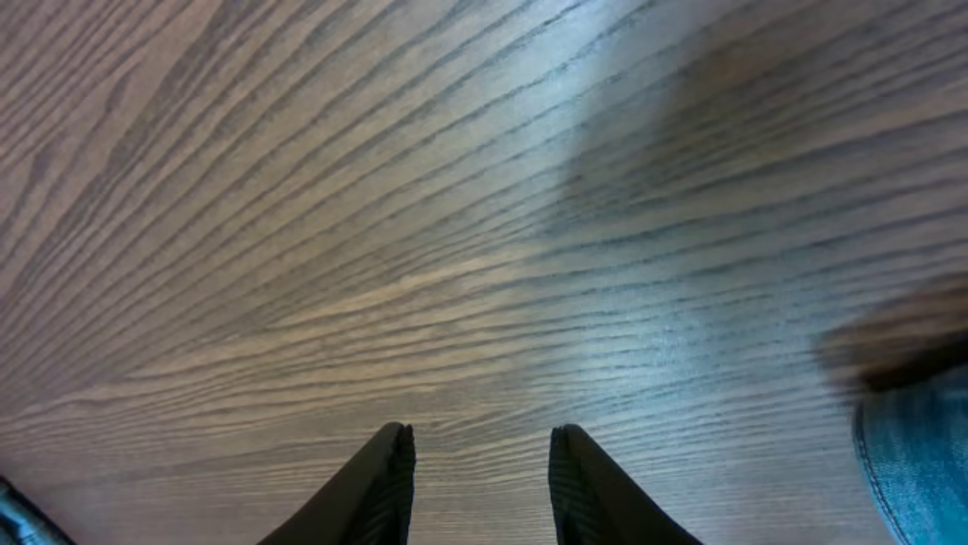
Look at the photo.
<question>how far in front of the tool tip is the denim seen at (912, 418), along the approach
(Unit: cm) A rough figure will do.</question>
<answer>4</answer>
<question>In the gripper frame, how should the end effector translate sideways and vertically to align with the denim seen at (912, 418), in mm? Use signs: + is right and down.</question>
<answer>[+121, +23]</answer>
